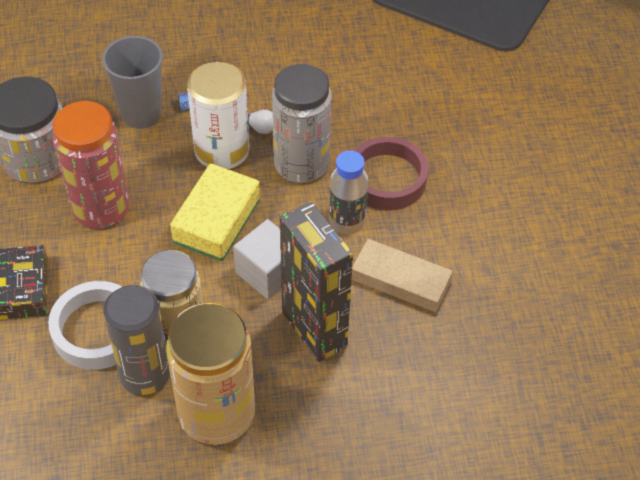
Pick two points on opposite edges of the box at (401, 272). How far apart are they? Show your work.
True span ≈ 5.0 cm
Edge pixels: (393, 295), (409, 254)
Apparent span = √((409 − 393)² + (295 − 254)²) = 44 px
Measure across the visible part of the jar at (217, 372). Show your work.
True span ≈ 7.7 cm
Edge pixels: (171, 377), (252, 370)
Apparent span = √((252 − 171)² + (377 − 370)²) = 81 px
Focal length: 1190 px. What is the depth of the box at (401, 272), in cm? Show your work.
Depth = focal length × true span ÷ apparent span = 1190 × 5.0 ÷ 44 = 135.2 cm
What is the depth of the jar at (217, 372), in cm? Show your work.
Depth = focal length × true span ÷ apparent span = 1190 × 7.7 ÷ 81 = 113.1 cm
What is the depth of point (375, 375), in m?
1.260
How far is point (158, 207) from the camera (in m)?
1.389
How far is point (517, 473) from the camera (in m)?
1.195
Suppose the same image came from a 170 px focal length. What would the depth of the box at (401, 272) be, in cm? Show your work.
Depth = focal length × true span ÷ apparent span = 170 × 5.0 ÷ 44 = 19.3 cm
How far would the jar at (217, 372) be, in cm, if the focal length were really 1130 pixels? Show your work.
Depth = focal length × true span ÷ apparent span = 1130 × 7.7 ÷ 81 = 107.4 cm
